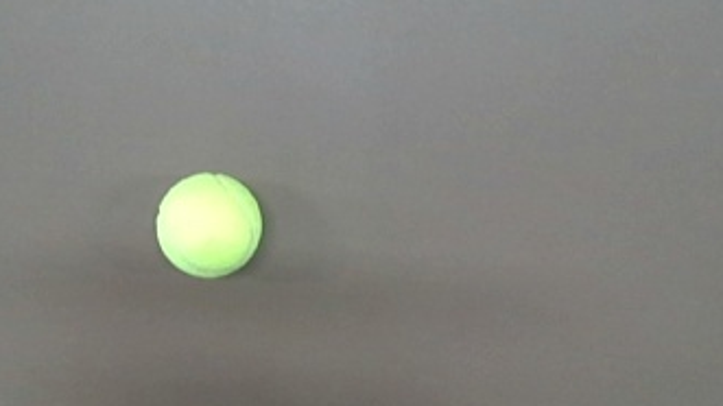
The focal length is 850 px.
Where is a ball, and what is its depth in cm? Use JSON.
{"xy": [208, 223], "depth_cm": 51.9}
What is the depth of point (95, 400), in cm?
59.9
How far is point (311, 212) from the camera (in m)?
0.572
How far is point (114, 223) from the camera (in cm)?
57.3
